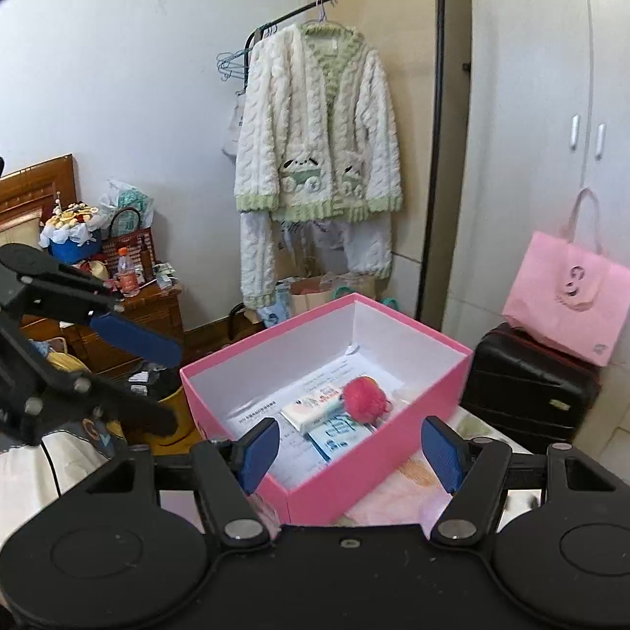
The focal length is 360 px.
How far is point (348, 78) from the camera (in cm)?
90.3
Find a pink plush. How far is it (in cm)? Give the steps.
Location: (366, 403)
Edges: (348, 413), (380, 388)
Span in pixels = √((380 − 348)² + (413 − 388)²) = 41 px
Actual span ≈ 4.8 cm
Depth = focal length × actual span / span in pixels = 360 × 4.8 / 41 = 42.1 cm
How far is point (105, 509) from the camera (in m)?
0.052
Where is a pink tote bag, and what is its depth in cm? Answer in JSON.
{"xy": [571, 296], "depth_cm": 77.7}
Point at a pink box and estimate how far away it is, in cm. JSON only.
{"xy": [428, 362], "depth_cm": 48.1}
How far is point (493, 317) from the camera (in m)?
1.080
